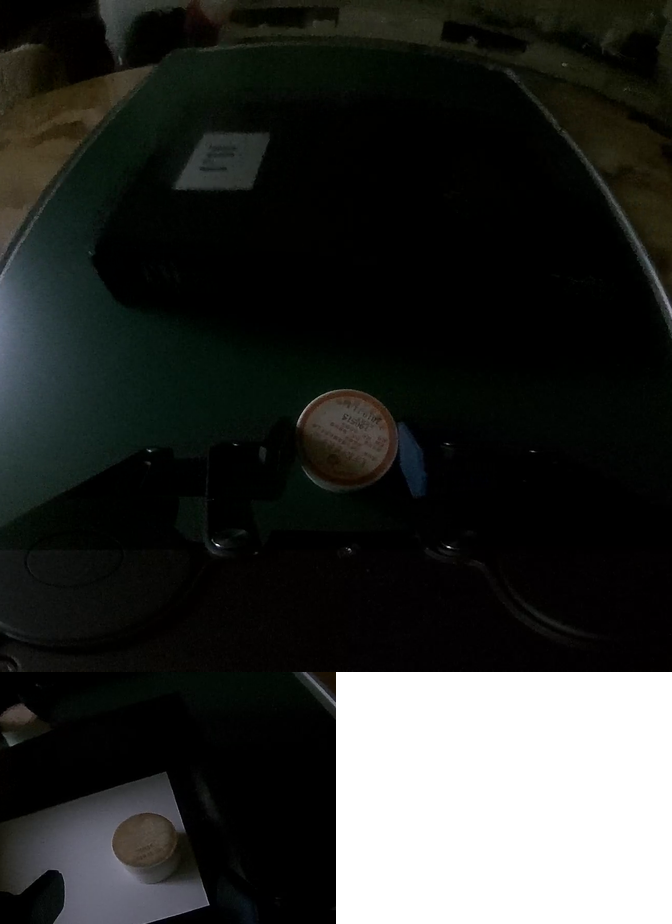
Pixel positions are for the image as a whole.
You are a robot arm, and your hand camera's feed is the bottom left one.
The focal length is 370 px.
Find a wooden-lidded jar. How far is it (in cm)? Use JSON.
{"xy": [144, 846], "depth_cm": 21.7}
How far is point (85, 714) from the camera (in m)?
0.355
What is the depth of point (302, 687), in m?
0.318
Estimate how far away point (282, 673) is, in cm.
33.5
